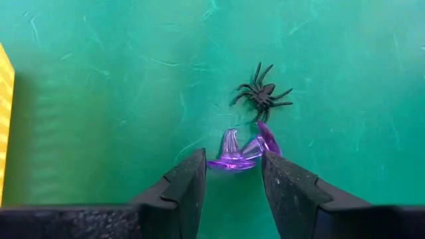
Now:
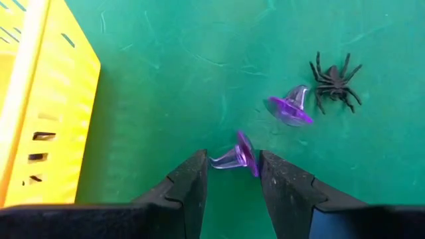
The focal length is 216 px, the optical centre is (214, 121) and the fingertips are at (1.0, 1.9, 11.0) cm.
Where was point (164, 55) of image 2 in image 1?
[112, 59]
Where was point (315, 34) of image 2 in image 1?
[258, 27]
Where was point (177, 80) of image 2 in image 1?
[131, 84]
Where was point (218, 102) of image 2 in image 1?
[176, 101]
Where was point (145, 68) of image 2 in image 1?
[91, 74]
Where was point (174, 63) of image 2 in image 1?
[124, 66]
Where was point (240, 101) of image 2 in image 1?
[198, 97]
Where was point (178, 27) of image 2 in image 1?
[124, 30]
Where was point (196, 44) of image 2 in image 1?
[145, 45]
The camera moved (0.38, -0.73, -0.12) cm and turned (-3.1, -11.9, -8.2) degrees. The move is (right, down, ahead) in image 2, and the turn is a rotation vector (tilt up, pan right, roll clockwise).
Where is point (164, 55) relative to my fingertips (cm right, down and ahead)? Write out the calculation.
Same point in image 1: (112, 59)
Lens distortion: small
With the camera's turn undone = (112, 59) rotated by (3.1, 11.9, 8.2) degrees = (171, 41)
Shift in y = 41 - 55 = -14 px
Pixels from centre = 41 - 121 = -80 px
Depth = (focal length * move down - pixels from centre * move ahead) / shift = (216 * (-0.73) - (-80) * (-0.12)) / (-14) = (-157.68 - 9.6) / (-14) = -167.28 / (-14) = 11.9 cm
Right of the camera = (x - centre x) * depth / focal length = (164 - 214) * 11.9 / 216 = -2.8 cm
Down from the camera = (y - centre y) * depth / focal length = (55 - 121) * 11.9 / 216 = -3.6 cm
Offset = (right, down, depth) - fingertips = (-2.8, -3.6, 11.9) - (1.0, 1.9, 11.0) = (-3.8, -5.5, 0.9) cm
Between the fingers? no
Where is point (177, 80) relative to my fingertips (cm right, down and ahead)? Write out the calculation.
Same point in image 1: (131, 84)
Lens distortion: small
With the camera's turn undone = (131, 84) rotated by (3.1, 11.9, 8.2) degrees = (185, 66)
Shift in y = 66 - 80 = -14 px
Pixels from centre = 66 - 121 = -55 px
Depth = (focal length * move down - pixels from centre * move ahead) / shift = (216 * (-0.73) - (-55) * (-0.12)) / (-14) = (-157.68 - 6.6) / (-14) = -164.28 / (-14) = 11.7 cm
Right of the camera = (x - centre x) * depth / focal length = (177 - 214) * 11.7 / 216 = -2.0 cm
Down from the camera = (y - centre y) * depth / focal length = (80 - 121) * 11.7 / 216 = -2.2 cm
Offset = (right, down, depth) - fingertips = (-2.0, -2.2, 11.7) - (1.0, 1.9, 11.0) = (-3.0, -4.1, 0.7) cm
Between the fingers? no
